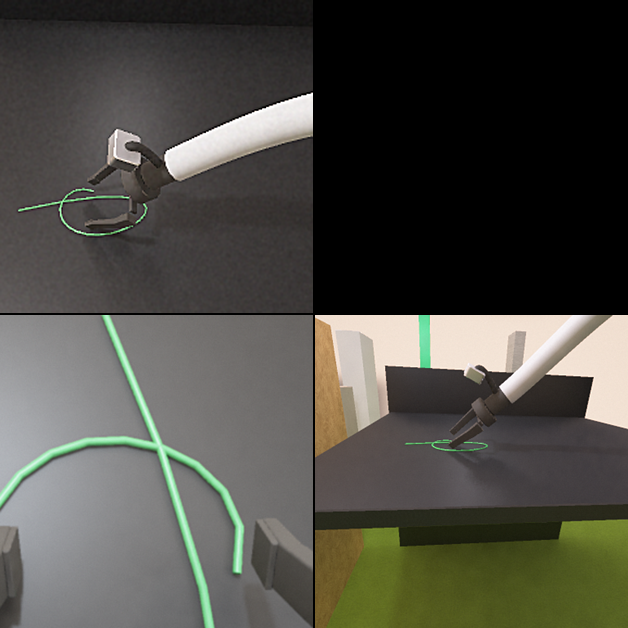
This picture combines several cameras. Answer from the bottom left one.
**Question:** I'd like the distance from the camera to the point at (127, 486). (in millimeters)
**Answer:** 182 millimeters from the camera.

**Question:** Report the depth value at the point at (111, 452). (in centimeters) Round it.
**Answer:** 19 centimeters from the camera.

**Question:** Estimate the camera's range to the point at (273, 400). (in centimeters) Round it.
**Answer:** I'd say 22 centimeters.

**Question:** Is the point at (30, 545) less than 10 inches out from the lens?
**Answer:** yes

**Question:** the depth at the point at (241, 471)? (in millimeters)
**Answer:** Approximately 201 millimeters.

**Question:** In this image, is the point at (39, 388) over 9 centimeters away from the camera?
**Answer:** yes

